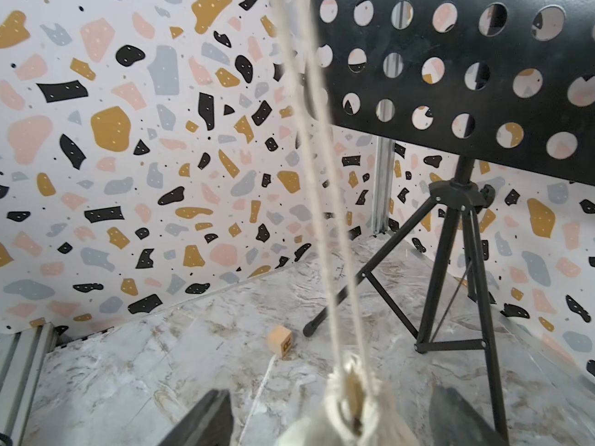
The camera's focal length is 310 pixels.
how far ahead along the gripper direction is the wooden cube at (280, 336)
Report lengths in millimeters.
303 mm

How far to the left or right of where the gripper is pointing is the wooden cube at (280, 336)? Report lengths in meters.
Left 0.086 m

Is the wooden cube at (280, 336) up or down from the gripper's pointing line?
Down

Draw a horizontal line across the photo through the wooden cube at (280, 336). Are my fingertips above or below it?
Below

